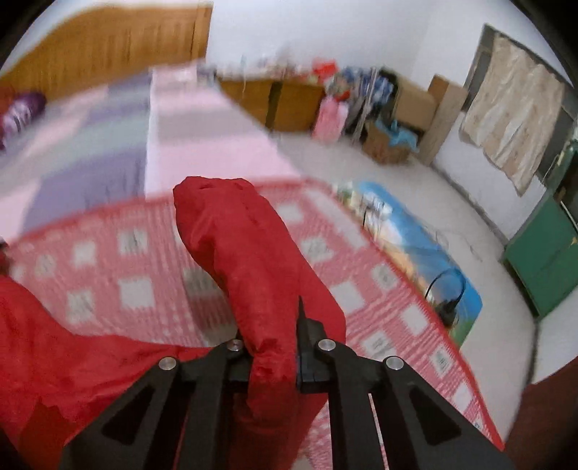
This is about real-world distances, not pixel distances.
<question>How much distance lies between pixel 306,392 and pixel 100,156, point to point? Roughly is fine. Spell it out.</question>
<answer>Fifty-seven centimetres.</answer>
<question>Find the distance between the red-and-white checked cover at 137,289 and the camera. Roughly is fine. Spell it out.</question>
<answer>Twenty centimetres.</answer>
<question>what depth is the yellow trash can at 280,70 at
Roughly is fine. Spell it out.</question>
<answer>Yellow trash can not found.</answer>
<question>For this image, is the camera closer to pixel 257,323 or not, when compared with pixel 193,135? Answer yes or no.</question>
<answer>Yes.</answer>
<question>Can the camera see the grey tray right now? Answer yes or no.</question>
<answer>No.</answer>
